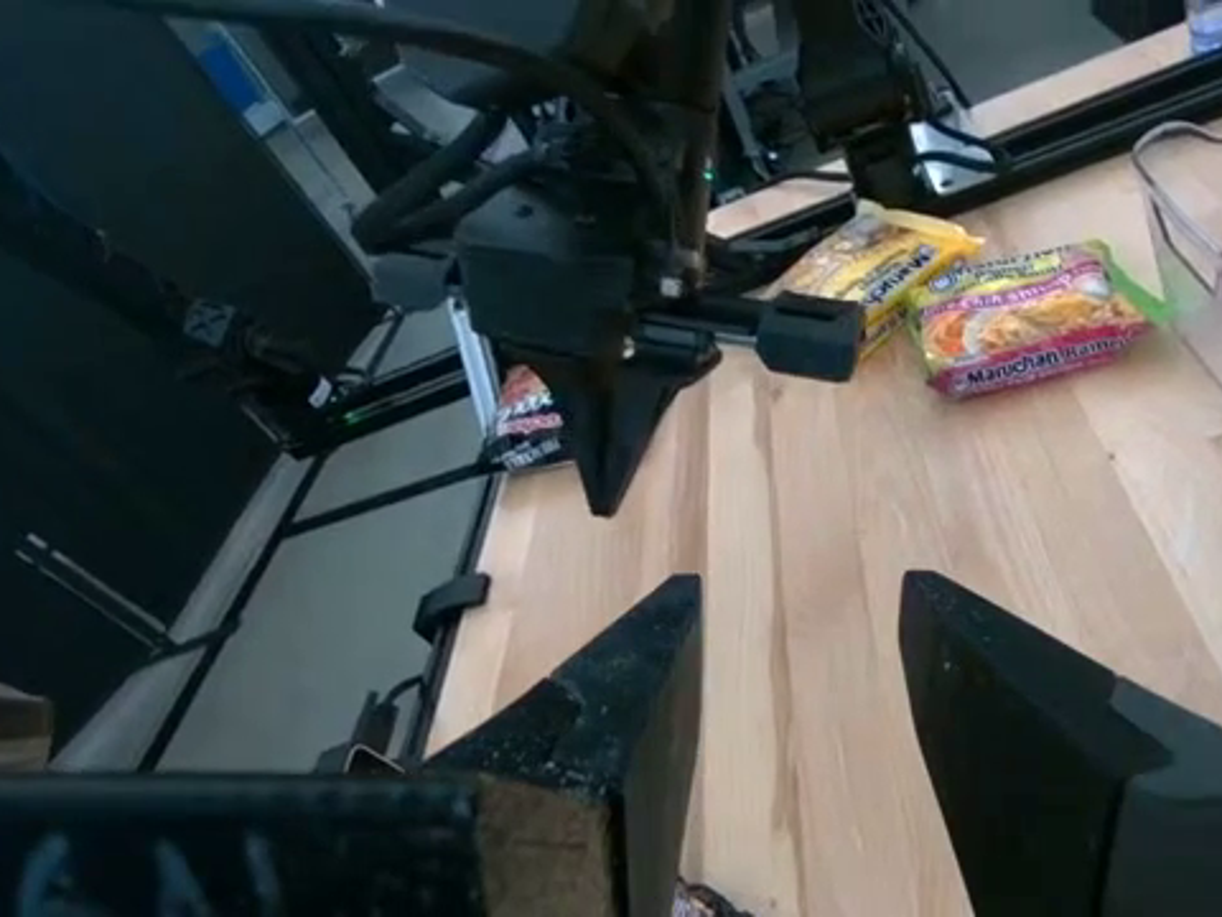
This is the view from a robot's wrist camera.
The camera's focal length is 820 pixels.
What's the actual width across the packet at (x=1029, y=317)?
13.3 centimeters
Tell me the distance from the camera to the packet at (x=1029, y=317).
48.9 centimeters
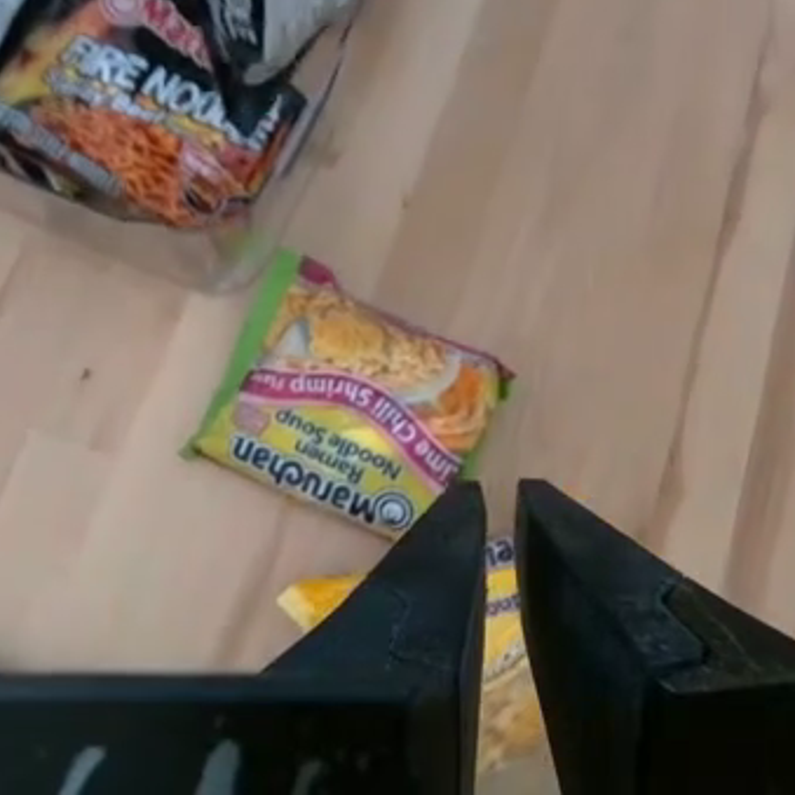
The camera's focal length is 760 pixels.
What's the actual width across the yellow Maruchan noodle packet at (x=357, y=399)?
13.4 centimeters
Tell me the distance from the camera to the yellow Maruchan noodle packet at (x=357, y=399).
38.1 centimeters
